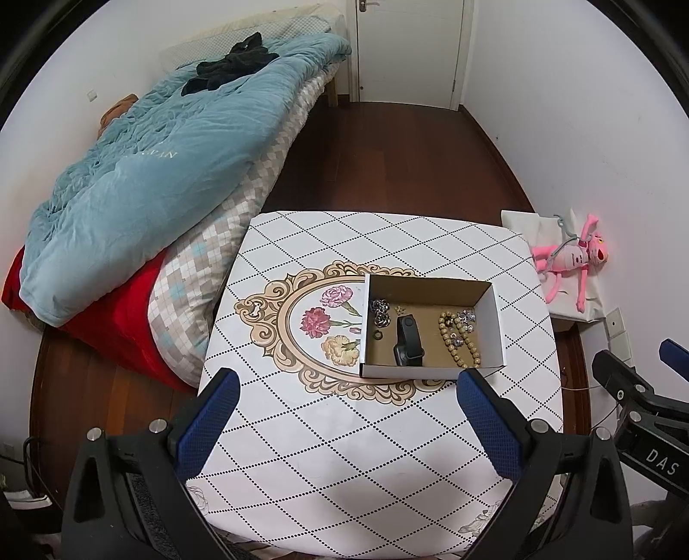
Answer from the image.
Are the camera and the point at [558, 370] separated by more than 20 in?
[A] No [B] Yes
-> [A]
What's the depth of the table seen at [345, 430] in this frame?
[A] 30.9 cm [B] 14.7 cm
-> [A]
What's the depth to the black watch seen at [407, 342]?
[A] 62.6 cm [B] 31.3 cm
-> [B]
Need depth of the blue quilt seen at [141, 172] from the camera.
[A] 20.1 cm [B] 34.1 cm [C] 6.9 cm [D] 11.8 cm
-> [B]
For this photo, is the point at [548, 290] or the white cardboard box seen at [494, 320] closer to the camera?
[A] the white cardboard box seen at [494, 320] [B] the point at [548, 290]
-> [A]
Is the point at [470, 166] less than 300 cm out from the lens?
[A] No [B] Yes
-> [B]
